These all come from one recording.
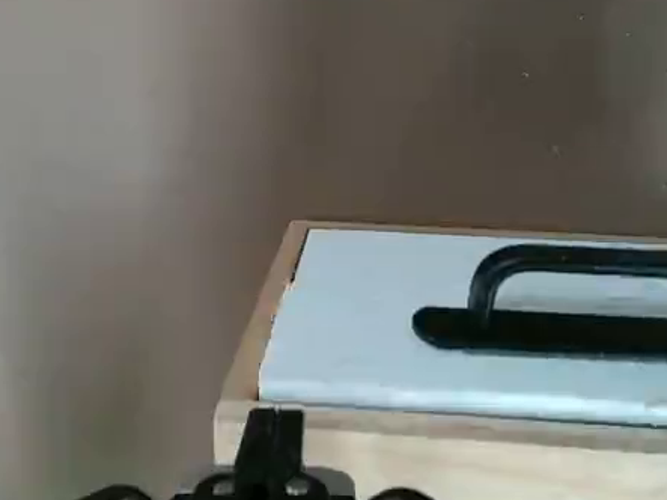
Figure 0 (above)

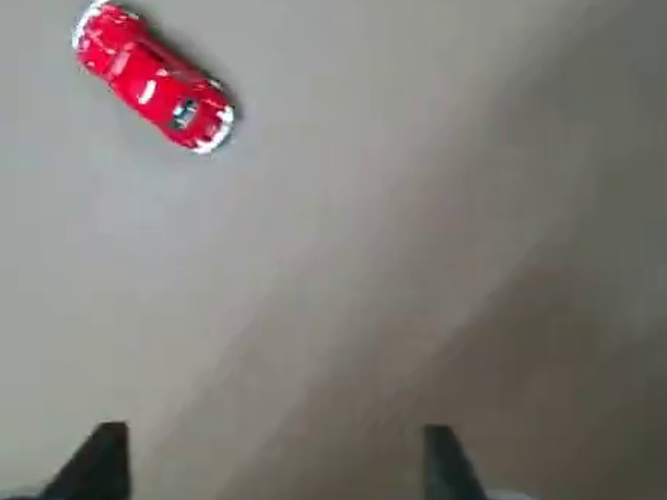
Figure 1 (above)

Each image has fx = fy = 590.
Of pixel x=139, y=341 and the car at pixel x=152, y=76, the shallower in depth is the car at pixel x=152, y=76.
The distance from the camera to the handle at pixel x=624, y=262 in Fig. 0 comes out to 173 mm.
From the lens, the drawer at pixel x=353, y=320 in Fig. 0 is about 223 mm away.
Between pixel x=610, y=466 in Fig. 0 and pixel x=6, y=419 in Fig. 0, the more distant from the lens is pixel x=6, y=419 in Fig. 0.
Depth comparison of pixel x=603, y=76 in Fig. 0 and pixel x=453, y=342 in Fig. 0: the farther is pixel x=603, y=76 in Fig. 0.
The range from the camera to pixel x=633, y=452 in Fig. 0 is 178 mm.
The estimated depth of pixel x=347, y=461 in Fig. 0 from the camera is 184 mm.
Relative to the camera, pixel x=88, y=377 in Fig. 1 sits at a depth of 454 mm.
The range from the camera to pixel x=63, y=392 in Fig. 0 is 428 mm.
